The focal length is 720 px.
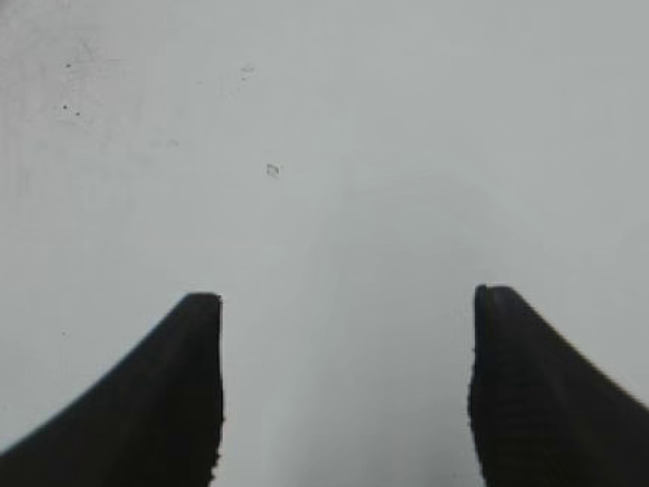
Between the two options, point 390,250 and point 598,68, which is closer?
point 390,250

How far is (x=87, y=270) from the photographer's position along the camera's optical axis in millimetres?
380

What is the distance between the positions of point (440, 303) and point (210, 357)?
278 mm

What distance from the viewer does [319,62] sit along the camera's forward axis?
0.467 m

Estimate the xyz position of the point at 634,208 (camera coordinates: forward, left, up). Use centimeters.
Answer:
(40.9, -17.8, 2.0)

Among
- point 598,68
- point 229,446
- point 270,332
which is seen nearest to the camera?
point 229,446

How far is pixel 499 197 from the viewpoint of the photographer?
16.22 inches

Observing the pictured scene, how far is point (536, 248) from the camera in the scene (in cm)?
39.3

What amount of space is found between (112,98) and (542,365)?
40.1 cm

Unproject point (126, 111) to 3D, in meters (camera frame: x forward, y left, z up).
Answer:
(0.439, 0.119, 0.080)

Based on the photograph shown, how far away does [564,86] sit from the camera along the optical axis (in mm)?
461

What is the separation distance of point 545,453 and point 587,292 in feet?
1.040

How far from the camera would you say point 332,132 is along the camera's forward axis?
435mm

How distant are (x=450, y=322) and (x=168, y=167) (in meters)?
0.181

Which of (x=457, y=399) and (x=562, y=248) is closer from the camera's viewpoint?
(x=457, y=399)

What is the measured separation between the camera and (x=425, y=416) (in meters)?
0.343

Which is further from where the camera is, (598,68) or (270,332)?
(598,68)

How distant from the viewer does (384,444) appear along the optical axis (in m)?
0.336

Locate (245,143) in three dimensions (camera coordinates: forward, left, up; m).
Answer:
(0.428, 0.047, 0.059)

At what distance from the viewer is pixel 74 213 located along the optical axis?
398 millimetres

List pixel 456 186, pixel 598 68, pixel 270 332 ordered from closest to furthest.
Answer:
pixel 270 332
pixel 456 186
pixel 598 68

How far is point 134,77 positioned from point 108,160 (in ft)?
0.219

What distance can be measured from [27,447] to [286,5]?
457 millimetres
